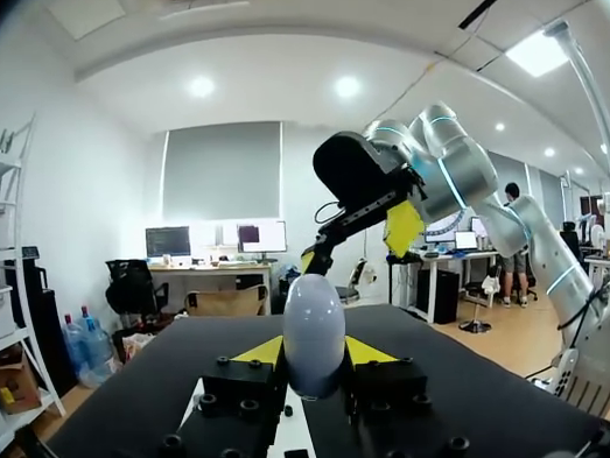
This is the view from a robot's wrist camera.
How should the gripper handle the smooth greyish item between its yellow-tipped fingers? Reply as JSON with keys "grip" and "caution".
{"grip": "close evenly on both sides with light, steady force", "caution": "the smooth curved surface may slip, so avoid jerky moves"}
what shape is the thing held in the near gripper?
rounded, like an elongated egg
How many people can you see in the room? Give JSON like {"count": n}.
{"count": 1}
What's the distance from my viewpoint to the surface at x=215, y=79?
1.84 m
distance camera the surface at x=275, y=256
2.86 m
